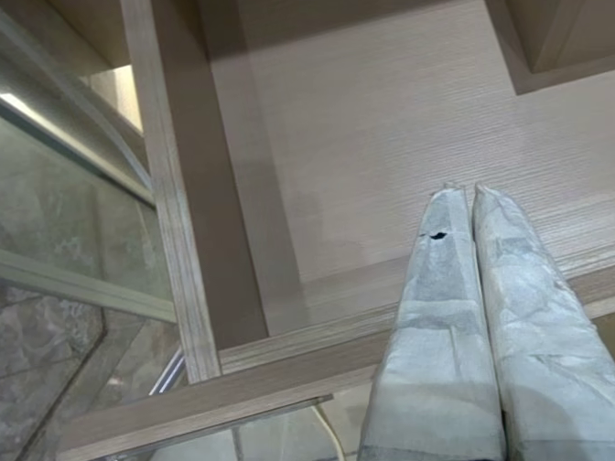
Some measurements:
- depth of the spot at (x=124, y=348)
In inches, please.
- Approx. 25.0 in.
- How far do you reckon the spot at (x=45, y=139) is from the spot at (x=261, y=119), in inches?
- Approx. 6.0 in.
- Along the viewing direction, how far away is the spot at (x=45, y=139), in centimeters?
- Approx. 46.1 cm.
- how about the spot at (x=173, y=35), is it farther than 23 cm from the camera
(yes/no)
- Yes.
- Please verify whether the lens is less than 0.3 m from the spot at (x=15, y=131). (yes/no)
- No.
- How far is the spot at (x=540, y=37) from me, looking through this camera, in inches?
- Approx. 15.0 in.
